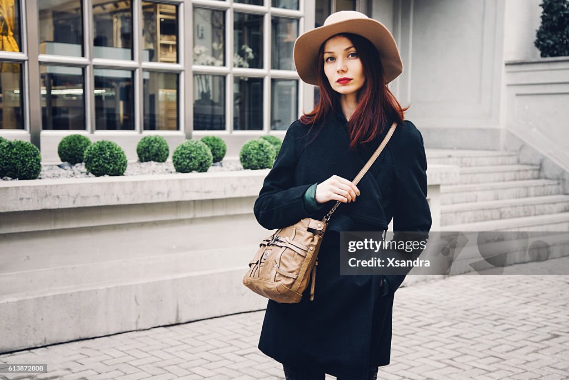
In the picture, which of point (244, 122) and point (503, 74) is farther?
point (503, 74)

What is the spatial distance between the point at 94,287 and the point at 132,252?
0.45m

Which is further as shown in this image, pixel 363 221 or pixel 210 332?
pixel 210 332

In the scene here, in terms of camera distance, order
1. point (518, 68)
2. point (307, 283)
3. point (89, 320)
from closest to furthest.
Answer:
point (307, 283)
point (89, 320)
point (518, 68)

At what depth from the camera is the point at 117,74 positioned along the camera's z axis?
723 cm

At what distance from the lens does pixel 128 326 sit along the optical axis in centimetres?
514

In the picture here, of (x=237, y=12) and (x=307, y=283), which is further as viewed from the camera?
(x=237, y=12)

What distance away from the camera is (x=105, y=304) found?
16.4 ft

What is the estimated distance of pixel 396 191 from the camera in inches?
101

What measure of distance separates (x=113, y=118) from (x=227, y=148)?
1.57 m

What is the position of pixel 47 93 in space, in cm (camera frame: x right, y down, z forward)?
(-259, -105, 672)

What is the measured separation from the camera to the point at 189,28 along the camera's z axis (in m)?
7.65

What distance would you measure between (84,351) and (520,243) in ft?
20.0

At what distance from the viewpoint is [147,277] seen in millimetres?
5305

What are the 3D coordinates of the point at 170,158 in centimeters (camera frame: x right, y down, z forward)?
(-143, -40, 770)

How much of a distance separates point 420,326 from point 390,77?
3.31 metres

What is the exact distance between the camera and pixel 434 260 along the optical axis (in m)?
7.39

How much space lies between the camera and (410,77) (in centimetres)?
1270

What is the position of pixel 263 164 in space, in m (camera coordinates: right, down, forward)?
(-0.23, -0.27, 6.50)

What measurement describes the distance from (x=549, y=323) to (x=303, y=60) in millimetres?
4194

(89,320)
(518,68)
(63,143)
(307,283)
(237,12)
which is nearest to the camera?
(307,283)

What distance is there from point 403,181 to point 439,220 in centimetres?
522

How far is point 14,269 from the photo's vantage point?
4703mm
